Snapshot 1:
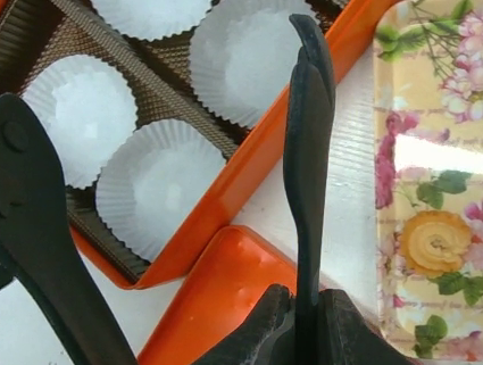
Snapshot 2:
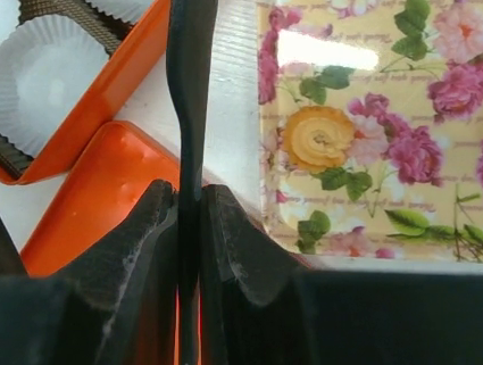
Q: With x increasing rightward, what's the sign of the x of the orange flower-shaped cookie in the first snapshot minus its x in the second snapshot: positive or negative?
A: positive
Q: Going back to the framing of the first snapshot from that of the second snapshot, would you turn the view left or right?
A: left
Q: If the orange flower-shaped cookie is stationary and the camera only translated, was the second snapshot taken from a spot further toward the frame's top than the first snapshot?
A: no
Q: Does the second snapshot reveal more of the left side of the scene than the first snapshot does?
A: no
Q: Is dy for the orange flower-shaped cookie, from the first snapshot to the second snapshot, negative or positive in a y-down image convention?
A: negative
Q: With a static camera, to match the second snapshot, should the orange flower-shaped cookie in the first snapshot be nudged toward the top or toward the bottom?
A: toward the top
